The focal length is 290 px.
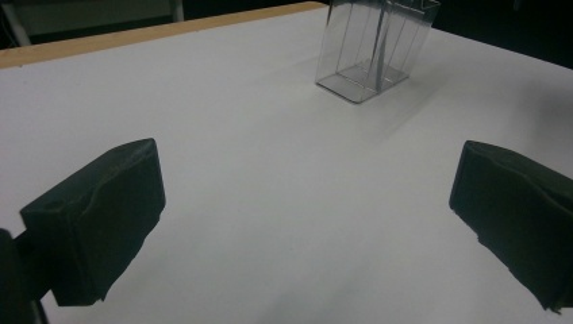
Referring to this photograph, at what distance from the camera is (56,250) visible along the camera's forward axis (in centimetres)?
5.6

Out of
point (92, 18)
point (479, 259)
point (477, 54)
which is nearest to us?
point (479, 259)

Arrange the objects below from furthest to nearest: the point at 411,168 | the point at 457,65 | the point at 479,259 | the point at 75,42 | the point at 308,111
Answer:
1. the point at 457,65
2. the point at 75,42
3. the point at 308,111
4. the point at 411,168
5. the point at 479,259

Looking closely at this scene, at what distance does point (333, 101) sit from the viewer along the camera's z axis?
30.2 cm

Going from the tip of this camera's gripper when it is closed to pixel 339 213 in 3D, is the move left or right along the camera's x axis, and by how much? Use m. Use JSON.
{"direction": "right", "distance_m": 0.030}

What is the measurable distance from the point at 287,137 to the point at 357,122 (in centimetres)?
7.6

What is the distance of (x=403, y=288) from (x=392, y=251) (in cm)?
2.2

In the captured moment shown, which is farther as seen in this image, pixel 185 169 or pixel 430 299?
pixel 185 169

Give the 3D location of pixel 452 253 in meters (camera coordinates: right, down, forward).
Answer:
(0.101, 0.055, 0.178)

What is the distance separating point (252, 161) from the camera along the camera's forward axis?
0.721ft

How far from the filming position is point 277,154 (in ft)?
0.750

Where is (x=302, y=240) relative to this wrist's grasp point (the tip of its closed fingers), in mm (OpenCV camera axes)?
(4, 51, 64)

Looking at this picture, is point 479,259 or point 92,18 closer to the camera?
point 479,259

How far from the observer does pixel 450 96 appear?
346 mm

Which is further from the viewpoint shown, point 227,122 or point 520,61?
point 520,61

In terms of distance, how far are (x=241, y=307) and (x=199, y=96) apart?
0.668 ft

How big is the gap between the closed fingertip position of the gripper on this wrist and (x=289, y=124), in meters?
0.157

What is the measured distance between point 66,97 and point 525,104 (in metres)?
0.491

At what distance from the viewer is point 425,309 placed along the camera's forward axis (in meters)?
0.149

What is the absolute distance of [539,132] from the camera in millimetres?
304

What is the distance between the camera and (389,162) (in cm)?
23.7

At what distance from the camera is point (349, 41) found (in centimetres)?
27.6

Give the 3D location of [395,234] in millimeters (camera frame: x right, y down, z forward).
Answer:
(68, 45, 183)

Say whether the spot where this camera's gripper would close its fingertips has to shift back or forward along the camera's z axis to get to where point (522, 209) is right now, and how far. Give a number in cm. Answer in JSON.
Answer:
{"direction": "back", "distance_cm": 4.7}

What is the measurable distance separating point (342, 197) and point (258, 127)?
3.82 inches

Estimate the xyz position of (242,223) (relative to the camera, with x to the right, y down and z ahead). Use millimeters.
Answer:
(-26, 37, 176)

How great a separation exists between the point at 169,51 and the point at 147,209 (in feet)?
1.074
